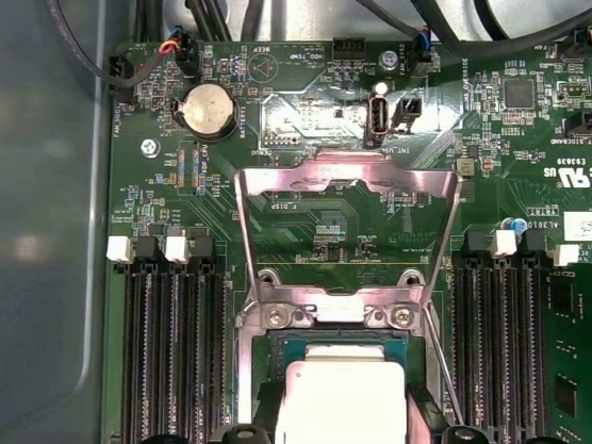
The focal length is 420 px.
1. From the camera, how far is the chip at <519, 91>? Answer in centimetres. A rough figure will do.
I'd estimate 17cm.
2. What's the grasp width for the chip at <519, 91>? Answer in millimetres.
12mm
